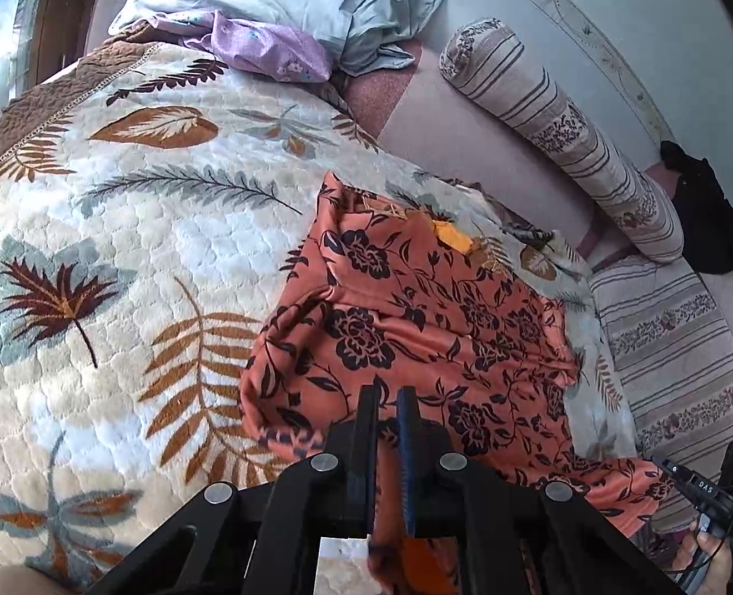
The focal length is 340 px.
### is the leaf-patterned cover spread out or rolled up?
it's spread out over the surface.

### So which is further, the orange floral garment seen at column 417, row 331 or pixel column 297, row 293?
The orange floral garment seen at column 417, row 331 is farther.

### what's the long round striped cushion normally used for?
it's normally used for leaning on or supporting your body while sitting or lying down.

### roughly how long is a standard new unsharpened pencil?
a new pencil is usually about 19 cm long.

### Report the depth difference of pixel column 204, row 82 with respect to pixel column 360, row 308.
by 0.101m

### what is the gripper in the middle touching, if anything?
looks like the orange fabric with dark flowers

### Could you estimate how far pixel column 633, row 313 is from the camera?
That's 0.699m.

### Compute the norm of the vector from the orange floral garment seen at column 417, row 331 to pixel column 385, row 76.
About 0.514m, straight-line.

